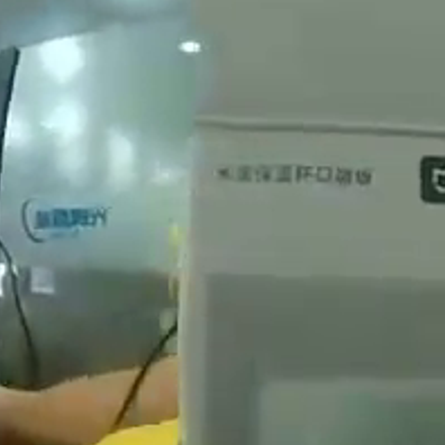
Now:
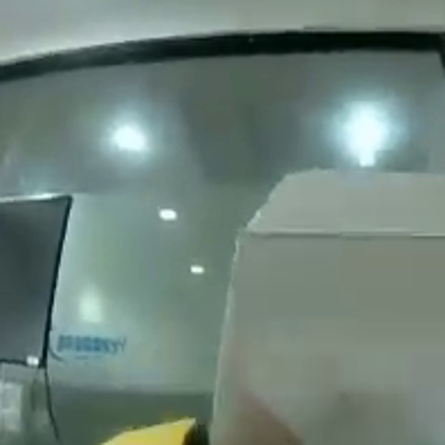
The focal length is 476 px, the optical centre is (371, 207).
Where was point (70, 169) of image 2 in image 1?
[54, 13]
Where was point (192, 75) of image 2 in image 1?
out of view
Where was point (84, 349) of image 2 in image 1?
[61, 225]
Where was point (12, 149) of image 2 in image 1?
out of view
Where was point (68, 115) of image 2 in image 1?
out of view
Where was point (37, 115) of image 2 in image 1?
out of view
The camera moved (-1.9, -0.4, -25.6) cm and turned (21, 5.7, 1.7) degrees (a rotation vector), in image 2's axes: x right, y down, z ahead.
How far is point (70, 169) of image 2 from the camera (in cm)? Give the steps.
Same point in image 1: (54, 13)
Lens distortion: too large to triangulate
Depth ~ 121.6 cm
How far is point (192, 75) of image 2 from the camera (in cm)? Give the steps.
Same point in image 1: out of view, so can't triangulate
Depth ~ 144.0 cm
